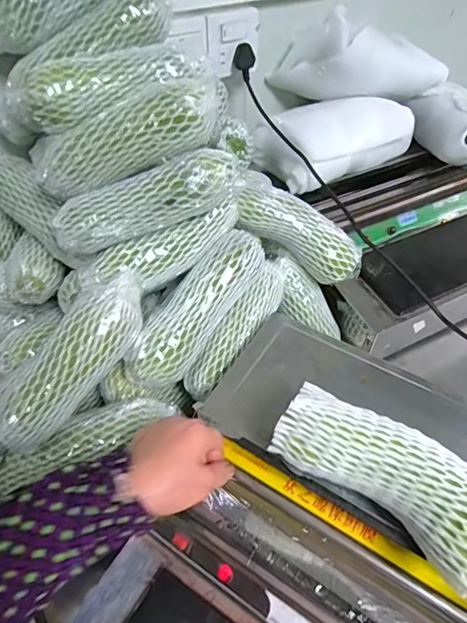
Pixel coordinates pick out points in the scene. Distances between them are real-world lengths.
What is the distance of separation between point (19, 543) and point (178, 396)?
1.048ft

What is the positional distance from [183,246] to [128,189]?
9.2 cm

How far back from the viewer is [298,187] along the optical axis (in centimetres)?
69.8

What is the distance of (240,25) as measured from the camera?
66.8cm

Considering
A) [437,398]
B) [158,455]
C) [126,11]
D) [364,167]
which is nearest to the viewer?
[158,455]

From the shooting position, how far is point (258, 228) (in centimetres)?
60.7

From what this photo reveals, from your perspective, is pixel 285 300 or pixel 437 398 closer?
pixel 437 398

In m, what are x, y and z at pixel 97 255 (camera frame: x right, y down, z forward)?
(-0.160, -0.066, 0.515)

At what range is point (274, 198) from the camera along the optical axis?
1.978 feet

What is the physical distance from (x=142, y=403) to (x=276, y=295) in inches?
9.19

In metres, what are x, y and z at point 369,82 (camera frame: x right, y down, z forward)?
(0.232, -0.391, 0.746)

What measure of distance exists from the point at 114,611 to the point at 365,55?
0.82 metres

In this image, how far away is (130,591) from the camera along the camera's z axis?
1.377 ft

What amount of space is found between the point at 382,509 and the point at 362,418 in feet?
0.26

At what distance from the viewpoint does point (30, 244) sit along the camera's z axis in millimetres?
586

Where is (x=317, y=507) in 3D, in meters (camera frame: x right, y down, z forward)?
(0.083, 0.193, 0.430)

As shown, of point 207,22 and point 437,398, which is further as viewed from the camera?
point 207,22

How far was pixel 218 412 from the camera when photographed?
0.47 m

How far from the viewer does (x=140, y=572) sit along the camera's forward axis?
428mm

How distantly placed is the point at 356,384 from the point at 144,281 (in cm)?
27.4

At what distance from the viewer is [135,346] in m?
0.50

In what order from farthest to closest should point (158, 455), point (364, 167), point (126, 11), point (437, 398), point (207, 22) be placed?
point (364, 167) > point (207, 22) > point (126, 11) > point (437, 398) > point (158, 455)

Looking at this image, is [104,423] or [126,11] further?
[126,11]
